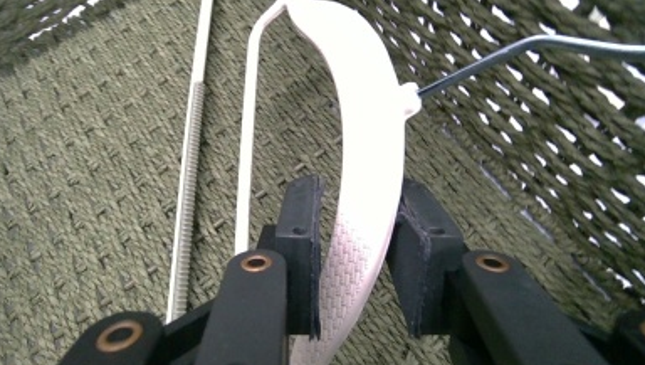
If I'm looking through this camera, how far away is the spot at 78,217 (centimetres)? About 19.3 centimetres.
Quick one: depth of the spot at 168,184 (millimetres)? Depth: 194 millimetres.
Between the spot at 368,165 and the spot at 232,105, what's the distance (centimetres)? Straight line: 14.6 centimetres.
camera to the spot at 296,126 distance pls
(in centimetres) Close to 19.9 centimetres.
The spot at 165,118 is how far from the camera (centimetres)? That's 20.9 centimetres.
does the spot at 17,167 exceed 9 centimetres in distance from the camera yes
